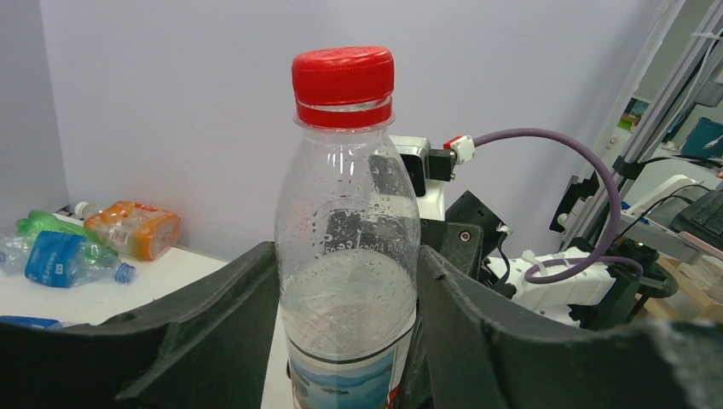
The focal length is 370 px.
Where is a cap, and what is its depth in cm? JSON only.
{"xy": [342, 77], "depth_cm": 10.3}
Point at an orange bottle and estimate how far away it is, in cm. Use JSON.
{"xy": [136, 227], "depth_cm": 69.2}
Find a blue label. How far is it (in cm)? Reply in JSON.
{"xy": [56, 246], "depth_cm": 61.0}
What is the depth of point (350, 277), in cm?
12.5
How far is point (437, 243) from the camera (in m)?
0.249
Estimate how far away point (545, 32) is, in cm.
61.4
